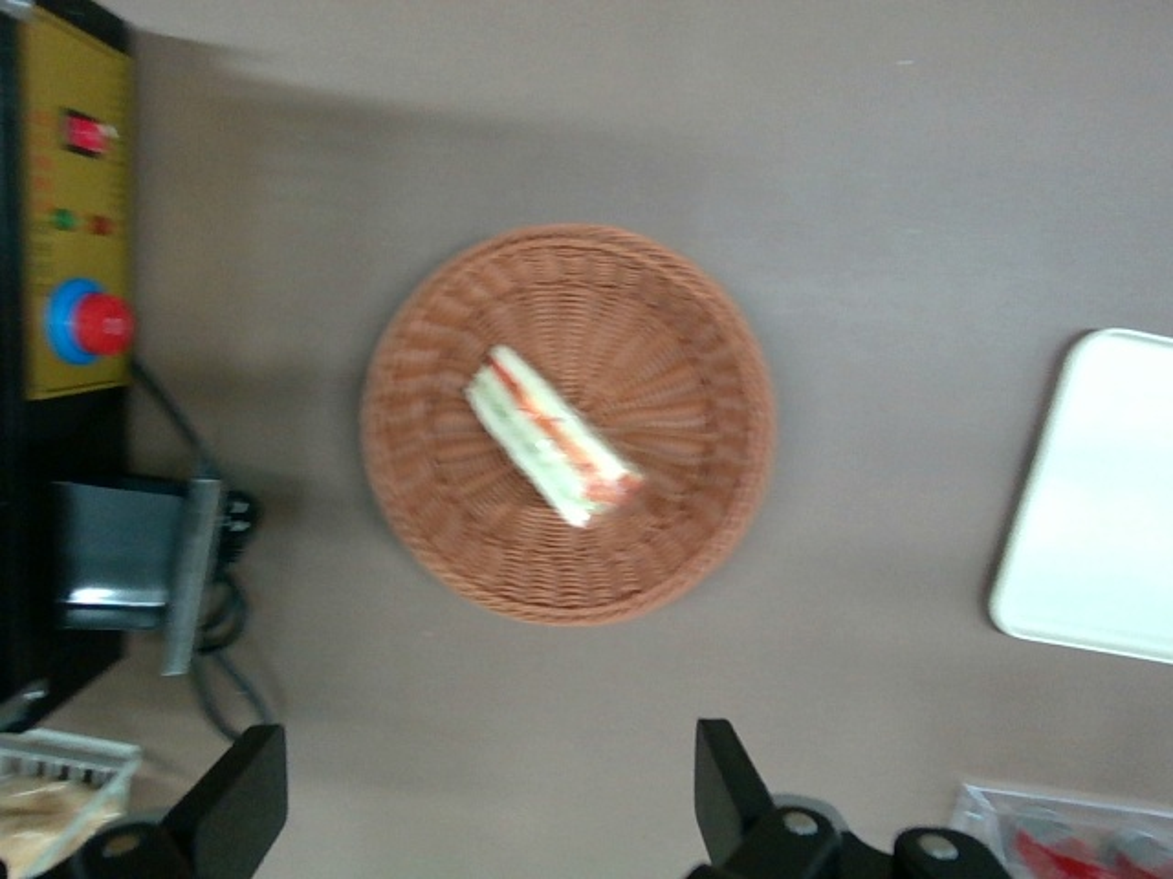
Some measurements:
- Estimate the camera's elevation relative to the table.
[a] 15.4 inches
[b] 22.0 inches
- b
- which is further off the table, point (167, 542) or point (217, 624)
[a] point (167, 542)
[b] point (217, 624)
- a
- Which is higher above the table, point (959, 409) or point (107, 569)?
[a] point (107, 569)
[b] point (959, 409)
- a
